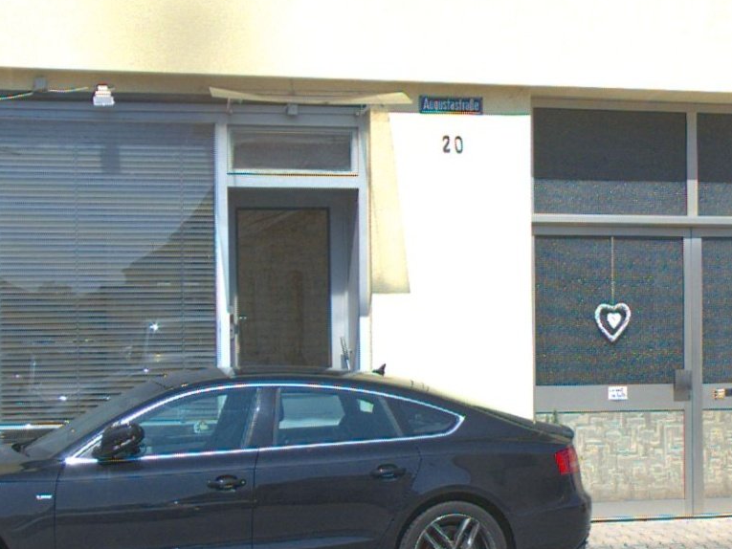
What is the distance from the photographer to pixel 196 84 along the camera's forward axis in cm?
1157

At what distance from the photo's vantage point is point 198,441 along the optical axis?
10167 mm

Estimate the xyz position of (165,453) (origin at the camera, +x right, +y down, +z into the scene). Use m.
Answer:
(-1.29, 1.10, 10.00)

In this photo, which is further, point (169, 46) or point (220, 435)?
point (169, 46)

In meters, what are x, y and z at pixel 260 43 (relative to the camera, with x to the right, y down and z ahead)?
(-0.77, -1.61, 11.51)

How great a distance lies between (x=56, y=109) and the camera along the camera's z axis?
1143 centimetres

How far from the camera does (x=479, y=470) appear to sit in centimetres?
888

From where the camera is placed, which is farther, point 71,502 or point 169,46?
point 169,46

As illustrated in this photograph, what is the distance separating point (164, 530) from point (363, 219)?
393 cm

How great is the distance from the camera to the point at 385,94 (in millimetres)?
11802

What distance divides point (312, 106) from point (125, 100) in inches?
53.5

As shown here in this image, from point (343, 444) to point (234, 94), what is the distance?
3.63m

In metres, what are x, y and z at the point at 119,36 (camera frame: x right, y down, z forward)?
(-1.75, -1.62, 11.31)

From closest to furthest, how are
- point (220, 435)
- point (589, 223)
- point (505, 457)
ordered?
point (505, 457)
point (220, 435)
point (589, 223)

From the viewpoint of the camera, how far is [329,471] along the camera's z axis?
868 cm

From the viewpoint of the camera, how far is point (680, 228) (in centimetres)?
1255

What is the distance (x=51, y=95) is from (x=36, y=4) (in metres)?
0.61

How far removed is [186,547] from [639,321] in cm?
526

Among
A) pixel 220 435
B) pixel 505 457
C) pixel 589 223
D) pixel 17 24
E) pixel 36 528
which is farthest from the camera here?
pixel 589 223

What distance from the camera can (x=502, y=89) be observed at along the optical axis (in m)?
12.0

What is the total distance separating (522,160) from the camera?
12010 millimetres

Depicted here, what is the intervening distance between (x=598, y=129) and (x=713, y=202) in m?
1.14
